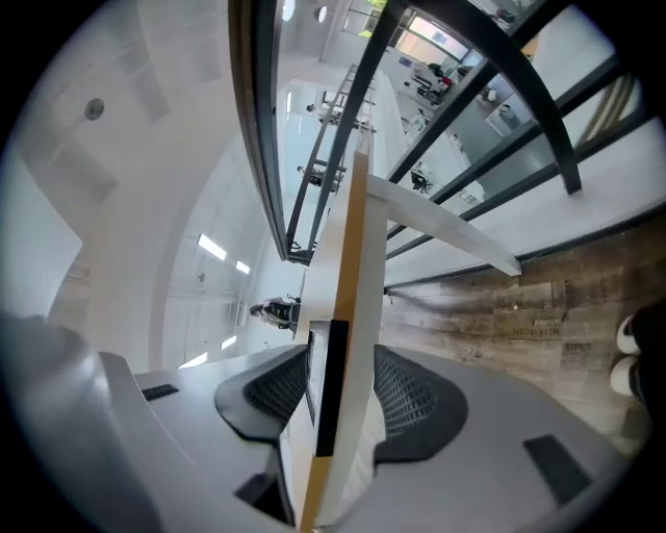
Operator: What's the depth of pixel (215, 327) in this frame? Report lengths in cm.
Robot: 443.9cm
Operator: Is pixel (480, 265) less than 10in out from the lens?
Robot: no
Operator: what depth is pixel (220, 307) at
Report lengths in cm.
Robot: 467.9cm
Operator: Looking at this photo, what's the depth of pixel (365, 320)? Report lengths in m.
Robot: 0.191m
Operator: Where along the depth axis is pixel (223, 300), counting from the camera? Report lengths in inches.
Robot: 188.4in
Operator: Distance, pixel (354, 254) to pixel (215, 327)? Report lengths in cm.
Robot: 635.5cm
